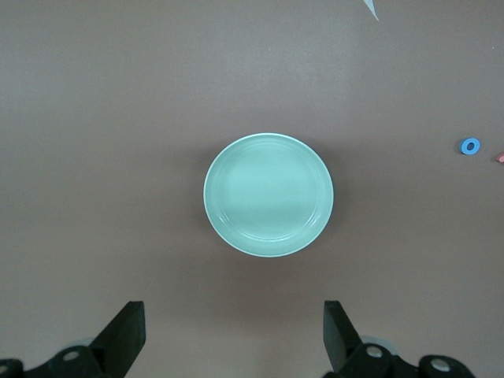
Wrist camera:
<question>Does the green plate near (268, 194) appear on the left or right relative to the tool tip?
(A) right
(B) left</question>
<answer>A</answer>
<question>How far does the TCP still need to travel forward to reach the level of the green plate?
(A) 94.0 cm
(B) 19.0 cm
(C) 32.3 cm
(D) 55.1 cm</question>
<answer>C</answer>
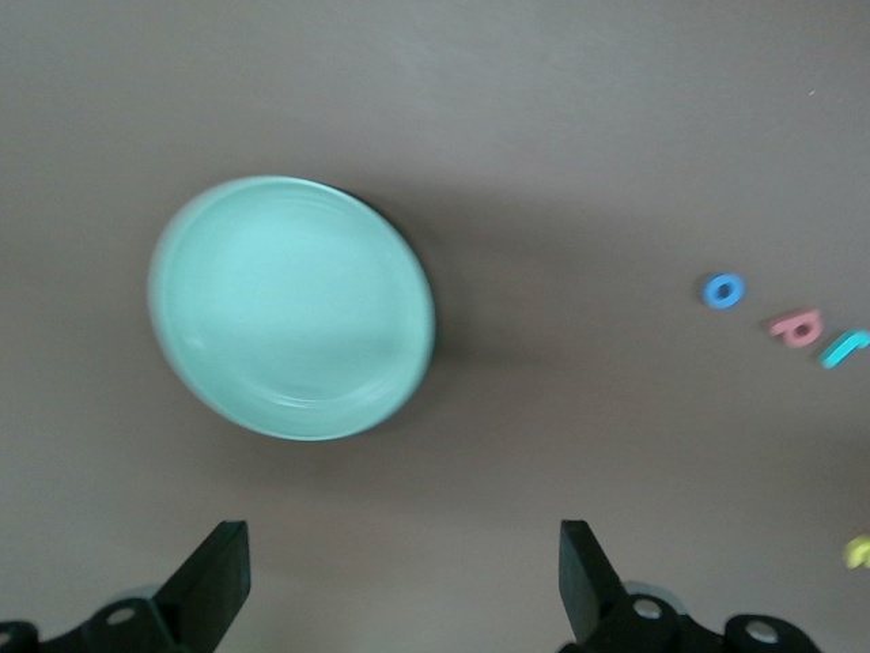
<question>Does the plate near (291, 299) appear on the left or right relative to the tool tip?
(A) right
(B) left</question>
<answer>B</answer>
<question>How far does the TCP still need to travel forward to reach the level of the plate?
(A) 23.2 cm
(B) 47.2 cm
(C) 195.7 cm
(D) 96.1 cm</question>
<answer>A</answer>
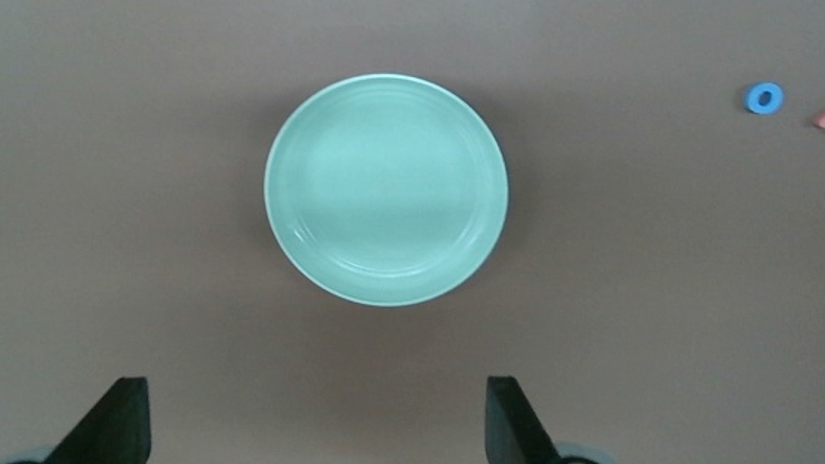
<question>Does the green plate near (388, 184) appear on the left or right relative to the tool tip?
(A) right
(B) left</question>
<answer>A</answer>
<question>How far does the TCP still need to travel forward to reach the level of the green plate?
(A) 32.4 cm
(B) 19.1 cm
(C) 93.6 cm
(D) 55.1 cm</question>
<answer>A</answer>
